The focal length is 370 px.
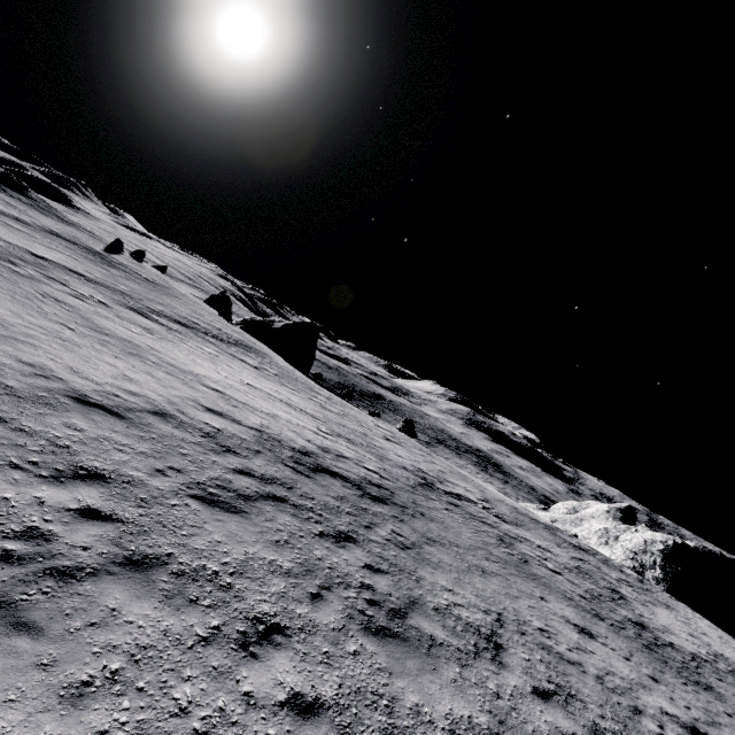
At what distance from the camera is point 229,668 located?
15.0 feet

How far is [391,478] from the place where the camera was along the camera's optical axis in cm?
1692

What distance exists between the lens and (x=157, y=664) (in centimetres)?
420

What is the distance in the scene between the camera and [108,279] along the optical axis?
86.2 ft

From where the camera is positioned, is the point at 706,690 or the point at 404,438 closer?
the point at 706,690

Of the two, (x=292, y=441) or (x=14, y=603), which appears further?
(x=292, y=441)

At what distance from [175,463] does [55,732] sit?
17.9 ft

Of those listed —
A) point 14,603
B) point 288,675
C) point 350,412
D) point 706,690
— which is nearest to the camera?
point 14,603

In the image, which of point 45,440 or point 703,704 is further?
point 703,704

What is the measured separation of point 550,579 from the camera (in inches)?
602

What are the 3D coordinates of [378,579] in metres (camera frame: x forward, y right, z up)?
(8.36, 0.25, -4.82)

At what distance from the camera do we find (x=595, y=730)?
7.40 metres

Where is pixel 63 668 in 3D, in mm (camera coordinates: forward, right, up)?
(3688, -3048, -3025)

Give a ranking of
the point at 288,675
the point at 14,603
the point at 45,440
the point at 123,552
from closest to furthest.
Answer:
the point at 14,603
the point at 288,675
the point at 123,552
the point at 45,440

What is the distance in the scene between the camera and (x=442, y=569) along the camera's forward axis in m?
10.7

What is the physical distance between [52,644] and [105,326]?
14544mm

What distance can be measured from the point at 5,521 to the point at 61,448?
2.20m

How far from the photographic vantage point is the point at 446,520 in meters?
15.3

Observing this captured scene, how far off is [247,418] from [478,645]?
10.1m

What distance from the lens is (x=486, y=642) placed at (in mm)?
8305

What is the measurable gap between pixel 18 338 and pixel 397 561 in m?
11.9

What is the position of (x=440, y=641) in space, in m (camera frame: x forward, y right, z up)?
(7.43, 1.48, -5.54)

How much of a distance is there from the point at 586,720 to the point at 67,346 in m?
16.3
